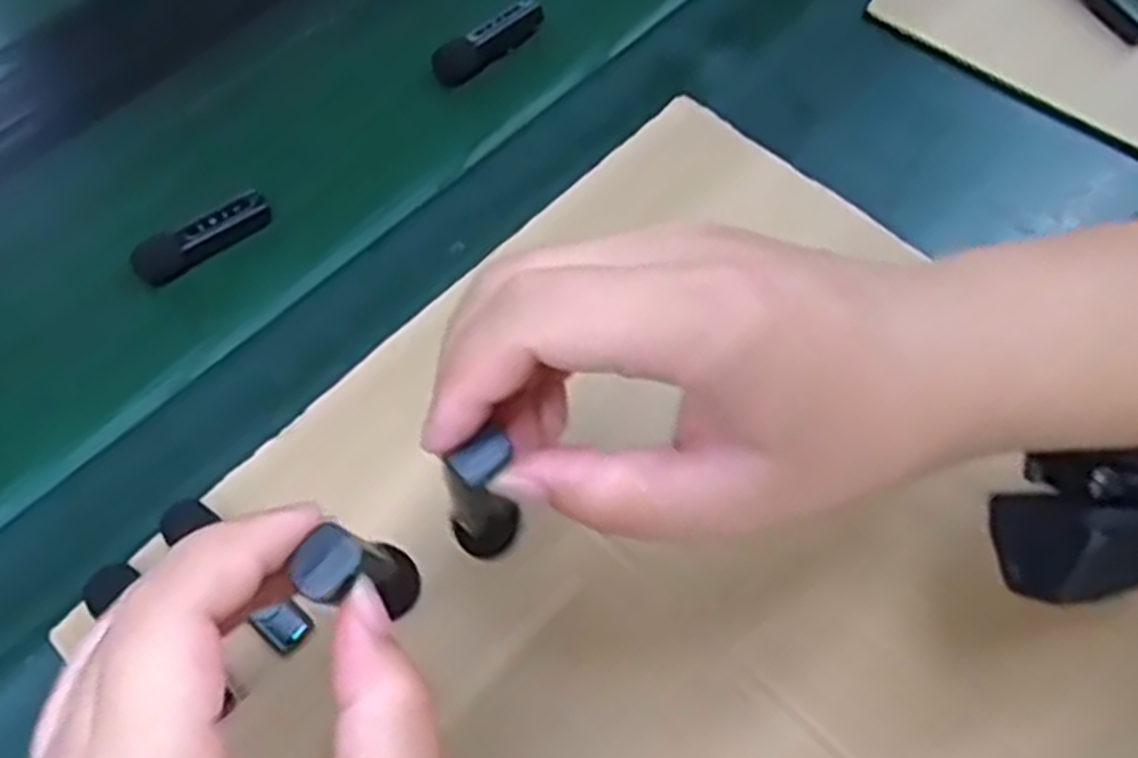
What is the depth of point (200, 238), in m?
0.433
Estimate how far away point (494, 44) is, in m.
0.489
